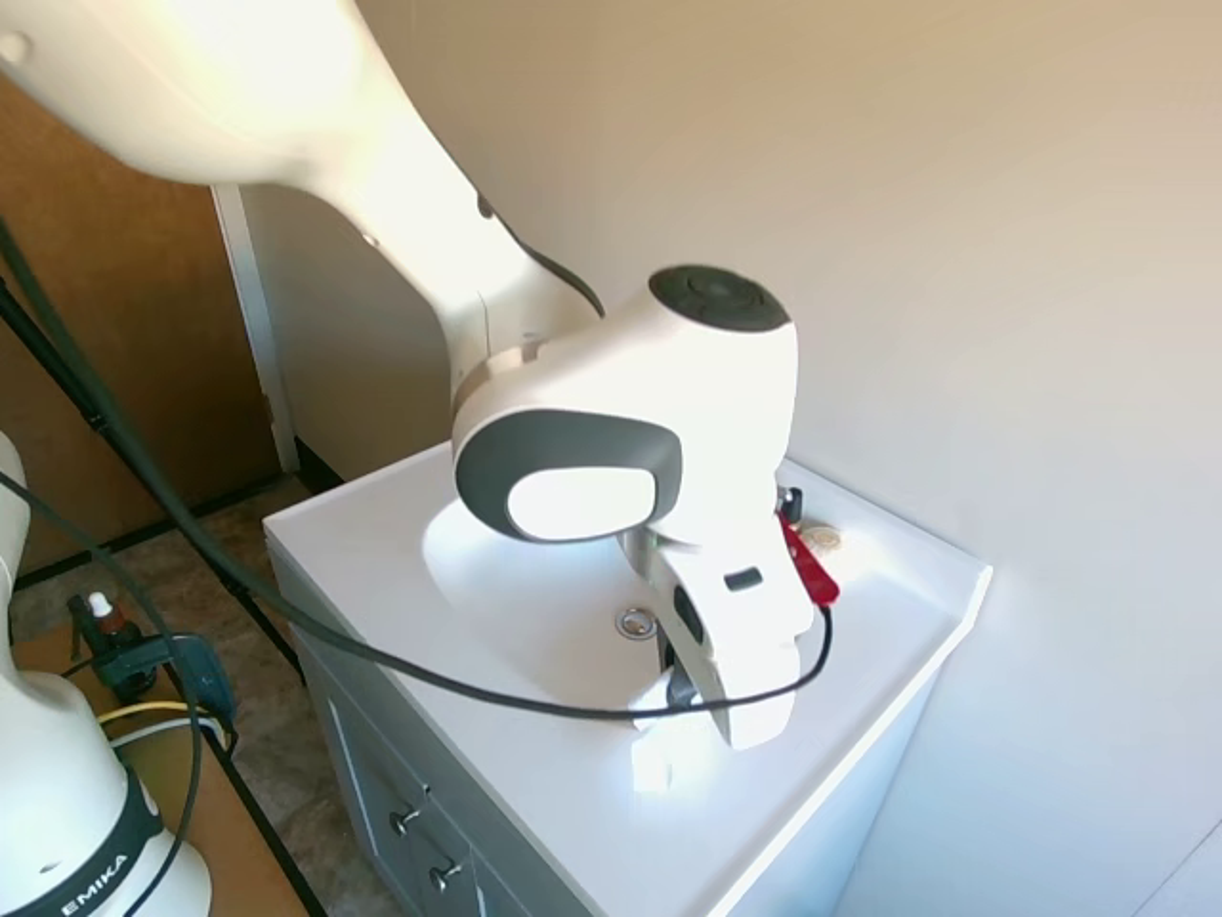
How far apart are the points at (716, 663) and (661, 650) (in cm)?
15.2
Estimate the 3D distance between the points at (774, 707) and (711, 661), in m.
0.050
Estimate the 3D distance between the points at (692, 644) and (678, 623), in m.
0.020
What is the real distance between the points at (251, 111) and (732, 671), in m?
0.330
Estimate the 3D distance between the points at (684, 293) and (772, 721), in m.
0.247
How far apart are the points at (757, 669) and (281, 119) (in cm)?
33.3
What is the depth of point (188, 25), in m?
0.209
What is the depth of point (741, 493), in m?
0.385
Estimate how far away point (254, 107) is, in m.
0.235
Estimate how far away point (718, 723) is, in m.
0.433
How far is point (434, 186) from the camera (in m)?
0.363
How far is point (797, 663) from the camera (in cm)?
40.7
